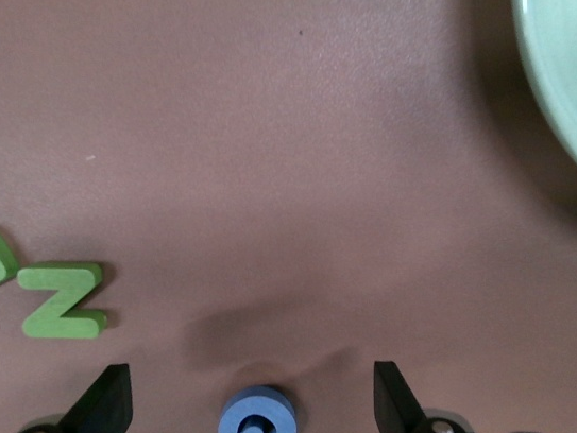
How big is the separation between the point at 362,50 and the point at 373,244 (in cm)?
7.5

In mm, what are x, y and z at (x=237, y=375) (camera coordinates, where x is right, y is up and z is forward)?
(-22, -68, 174)

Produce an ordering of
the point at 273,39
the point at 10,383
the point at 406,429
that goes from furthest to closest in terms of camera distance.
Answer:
the point at 10,383 > the point at 273,39 > the point at 406,429

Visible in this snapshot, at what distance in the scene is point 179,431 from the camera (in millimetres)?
178

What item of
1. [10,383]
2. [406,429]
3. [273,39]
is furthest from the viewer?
[10,383]

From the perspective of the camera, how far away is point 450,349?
6.79 inches

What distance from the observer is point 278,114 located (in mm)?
158

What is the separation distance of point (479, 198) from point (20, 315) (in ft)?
0.64

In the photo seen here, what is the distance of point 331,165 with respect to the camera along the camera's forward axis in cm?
16.1

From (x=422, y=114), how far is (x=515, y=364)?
112 mm

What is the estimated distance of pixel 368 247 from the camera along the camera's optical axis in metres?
0.17

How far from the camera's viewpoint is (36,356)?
172 millimetres

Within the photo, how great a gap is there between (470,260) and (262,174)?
90 mm

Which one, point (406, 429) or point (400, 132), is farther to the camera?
point (400, 132)

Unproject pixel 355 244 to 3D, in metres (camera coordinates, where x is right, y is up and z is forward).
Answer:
(0.027, -0.011, 0.166)

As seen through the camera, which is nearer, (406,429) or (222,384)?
(406,429)

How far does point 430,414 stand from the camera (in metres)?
0.18

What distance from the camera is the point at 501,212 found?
16.3 centimetres

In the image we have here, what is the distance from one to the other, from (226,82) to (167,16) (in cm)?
3.3

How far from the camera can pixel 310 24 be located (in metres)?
0.15

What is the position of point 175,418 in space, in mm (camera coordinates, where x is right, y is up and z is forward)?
(-49, -88, 177)

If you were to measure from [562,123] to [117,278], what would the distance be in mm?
170

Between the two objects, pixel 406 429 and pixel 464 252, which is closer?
pixel 406 429
